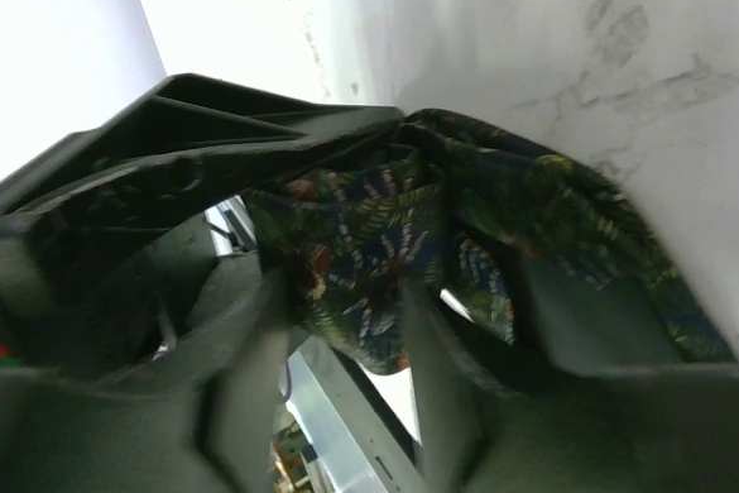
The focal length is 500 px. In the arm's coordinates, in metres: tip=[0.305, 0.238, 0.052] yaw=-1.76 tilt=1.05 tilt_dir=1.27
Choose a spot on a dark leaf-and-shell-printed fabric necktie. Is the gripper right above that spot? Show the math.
Dark leaf-and-shell-printed fabric necktie: pixel (413, 206)
Where the gripper would land: (344, 279)
Gap right in the image: about 0.003 m
Gap up in the image: about 0.023 m
Image right, in the arm's axes = (cos(yaw), sin(yaw)) = (cos(-1.76), sin(-1.76)) = (-0.188, -0.982)
Image up, in the arm's axes = (-sin(yaw), cos(yaw)) = (0.982, -0.188)
Move = gap right * image right + gap up * image up = 0.003 * (-0.188, -0.982) + 0.023 * (0.982, -0.188) = (0.022, -0.007) m
New position = tip + move = (0.305, 0.238) + (0.022, -0.007) = (0.327, 0.231) m
Distance to move = sqrt(0.022^2 + (-0.007)^2) = 0.023 m
Lined up (within 0.02 m)? 0.023 >= 0.02, so no
